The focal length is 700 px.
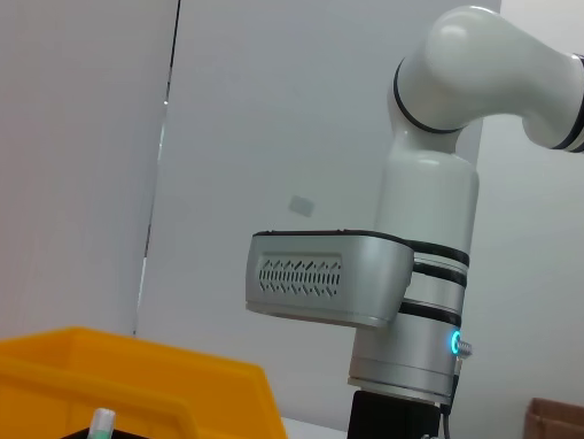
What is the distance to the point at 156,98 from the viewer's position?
2.925 ft

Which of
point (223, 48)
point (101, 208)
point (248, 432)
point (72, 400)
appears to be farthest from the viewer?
point (223, 48)

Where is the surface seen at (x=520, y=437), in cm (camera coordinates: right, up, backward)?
(84.5, -80.8, -261.3)

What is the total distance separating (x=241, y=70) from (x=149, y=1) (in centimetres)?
13.6

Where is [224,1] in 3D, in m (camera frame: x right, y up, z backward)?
(-0.086, 0.276, -0.897)

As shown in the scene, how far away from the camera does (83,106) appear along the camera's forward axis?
0.740 metres

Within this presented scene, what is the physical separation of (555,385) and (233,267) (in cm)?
207.1

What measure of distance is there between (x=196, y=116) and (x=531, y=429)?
75.44 inches

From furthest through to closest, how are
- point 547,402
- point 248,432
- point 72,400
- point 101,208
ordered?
point 547,402 → point 101,208 → point 248,432 → point 72,400

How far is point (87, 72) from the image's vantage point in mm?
742

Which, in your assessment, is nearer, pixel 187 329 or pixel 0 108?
pixel 0 108

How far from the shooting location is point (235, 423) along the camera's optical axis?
56.1 cm

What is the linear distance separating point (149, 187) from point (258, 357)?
0.261 metres

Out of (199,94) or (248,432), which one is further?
(199,94)

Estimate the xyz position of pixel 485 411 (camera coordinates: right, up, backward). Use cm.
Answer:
(72.8, -72.5, -264.8)

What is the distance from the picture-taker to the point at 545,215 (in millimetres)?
2633

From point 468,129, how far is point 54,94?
465 millimetres

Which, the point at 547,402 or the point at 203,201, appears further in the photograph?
the point at 547,402

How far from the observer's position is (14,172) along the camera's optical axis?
0.648m

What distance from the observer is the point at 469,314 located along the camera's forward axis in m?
2.687

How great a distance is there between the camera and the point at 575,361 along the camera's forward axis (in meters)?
2.588

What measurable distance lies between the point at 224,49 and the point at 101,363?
0.456m

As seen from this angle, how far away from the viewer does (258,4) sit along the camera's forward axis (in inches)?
34.87
